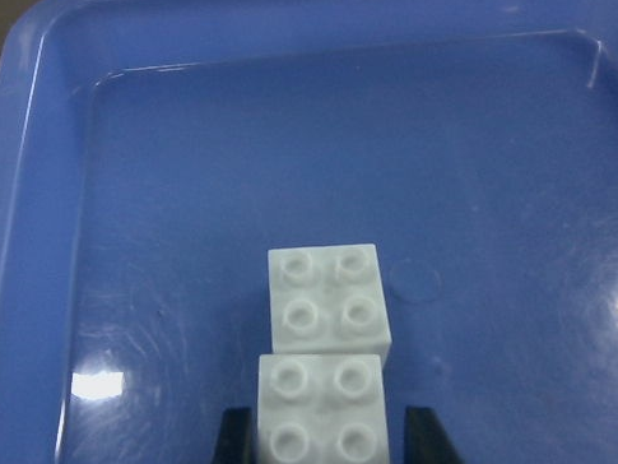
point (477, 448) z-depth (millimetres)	164
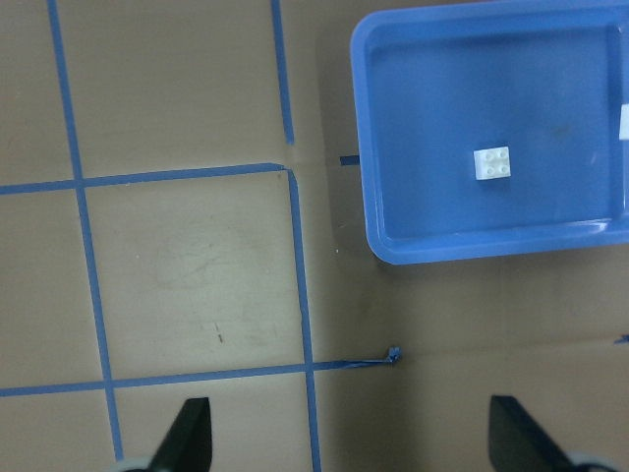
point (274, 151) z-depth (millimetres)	520
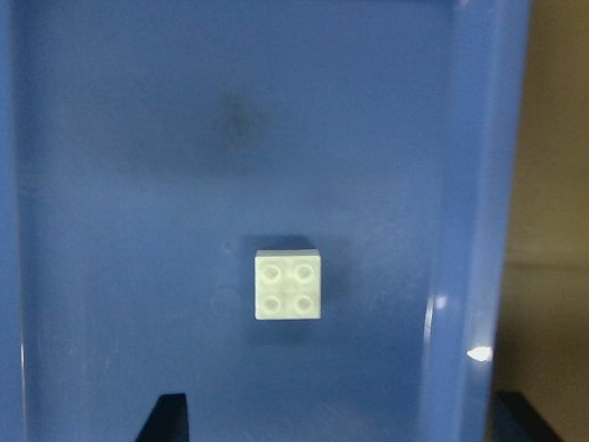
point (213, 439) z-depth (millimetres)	287
